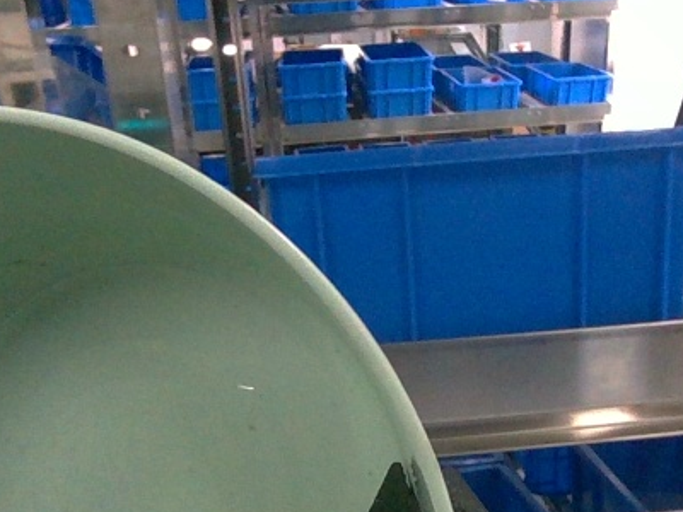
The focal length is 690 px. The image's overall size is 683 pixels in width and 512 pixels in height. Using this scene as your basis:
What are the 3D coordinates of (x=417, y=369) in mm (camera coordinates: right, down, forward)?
(58, 87, 516)

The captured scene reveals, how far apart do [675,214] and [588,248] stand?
0.071 meters

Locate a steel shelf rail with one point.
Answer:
[654, 378]

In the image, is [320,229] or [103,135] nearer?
[103,135]

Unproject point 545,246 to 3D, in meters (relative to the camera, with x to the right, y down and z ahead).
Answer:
(0.161, -0.007, 0.538)

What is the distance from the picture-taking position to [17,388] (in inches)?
4.89

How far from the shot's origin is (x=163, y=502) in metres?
0.119

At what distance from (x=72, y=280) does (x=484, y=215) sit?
434 mm

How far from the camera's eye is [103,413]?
0.121 m

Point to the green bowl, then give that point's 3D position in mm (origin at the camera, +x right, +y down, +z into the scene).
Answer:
(93, 471), at (-45, 39, 121)

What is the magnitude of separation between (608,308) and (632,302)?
0.82 inches

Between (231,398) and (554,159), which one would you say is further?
(554,159)

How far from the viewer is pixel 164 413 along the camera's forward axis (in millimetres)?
118

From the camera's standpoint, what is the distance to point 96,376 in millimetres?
121

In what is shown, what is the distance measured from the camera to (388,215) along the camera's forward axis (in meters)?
0.514

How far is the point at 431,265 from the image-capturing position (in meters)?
0.528

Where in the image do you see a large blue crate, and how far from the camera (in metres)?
(518,234), 0.531 metres

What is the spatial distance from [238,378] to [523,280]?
18.15 inches

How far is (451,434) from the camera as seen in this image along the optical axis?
535mm

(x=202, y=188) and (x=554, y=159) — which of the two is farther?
(x=554, y=159)
